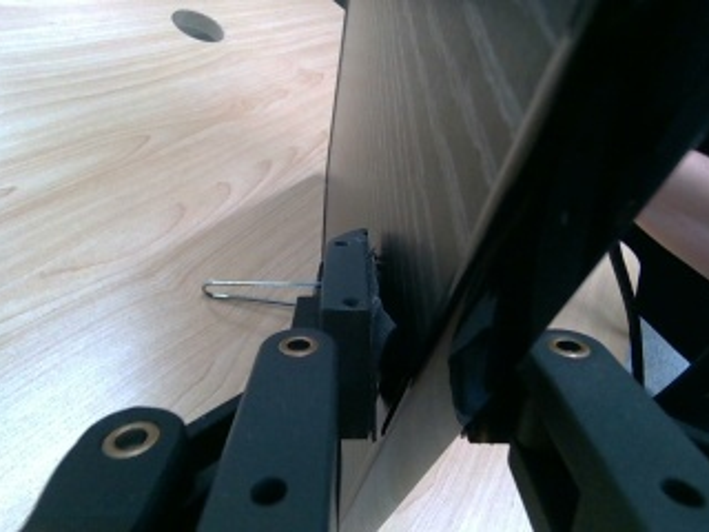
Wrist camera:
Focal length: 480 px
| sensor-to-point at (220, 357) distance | 10.6 in |
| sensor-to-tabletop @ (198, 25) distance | 18.0 in |
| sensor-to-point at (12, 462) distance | 7.9 in |
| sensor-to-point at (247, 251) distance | 12.7 in |
